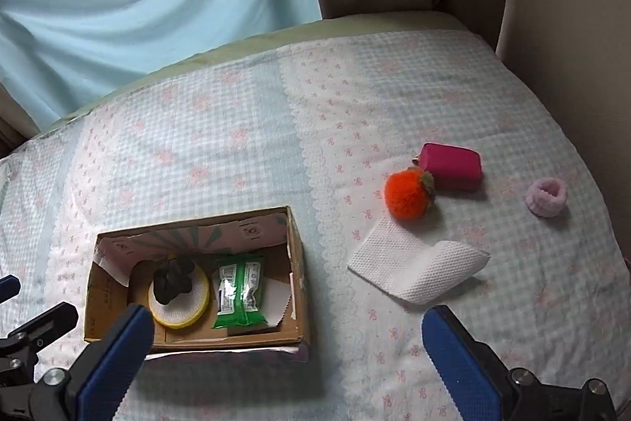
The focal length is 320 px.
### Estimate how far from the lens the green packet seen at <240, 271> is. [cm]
Approximately 44.6 centimeters.

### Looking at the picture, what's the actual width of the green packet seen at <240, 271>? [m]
0.062 meters or so.

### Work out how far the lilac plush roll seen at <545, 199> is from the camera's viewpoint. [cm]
37.1 centimeters.

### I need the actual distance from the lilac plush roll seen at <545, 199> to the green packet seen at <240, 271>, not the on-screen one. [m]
Estimated: 0.486 meters.

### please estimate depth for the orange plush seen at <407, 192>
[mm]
Looks like 421 millimeters.

